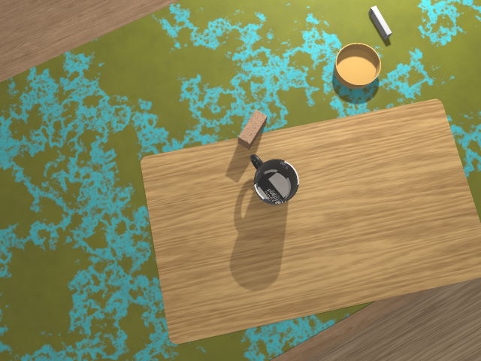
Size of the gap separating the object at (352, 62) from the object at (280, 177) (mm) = 207mm
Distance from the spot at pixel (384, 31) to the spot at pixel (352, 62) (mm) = 88mm
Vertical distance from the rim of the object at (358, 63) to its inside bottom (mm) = 17mm
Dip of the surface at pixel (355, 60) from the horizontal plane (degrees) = 0°
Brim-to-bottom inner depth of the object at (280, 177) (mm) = 65mm
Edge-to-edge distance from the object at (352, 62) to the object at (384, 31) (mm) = 46mm
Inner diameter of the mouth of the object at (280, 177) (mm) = 70mm
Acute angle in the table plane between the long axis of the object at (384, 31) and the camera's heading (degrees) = 27°
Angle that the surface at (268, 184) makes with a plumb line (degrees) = 90°
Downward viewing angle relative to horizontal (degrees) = 80°
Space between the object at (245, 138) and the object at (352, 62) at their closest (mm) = 163mm
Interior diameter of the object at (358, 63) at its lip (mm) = 82mm
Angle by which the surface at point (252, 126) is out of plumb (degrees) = 90°
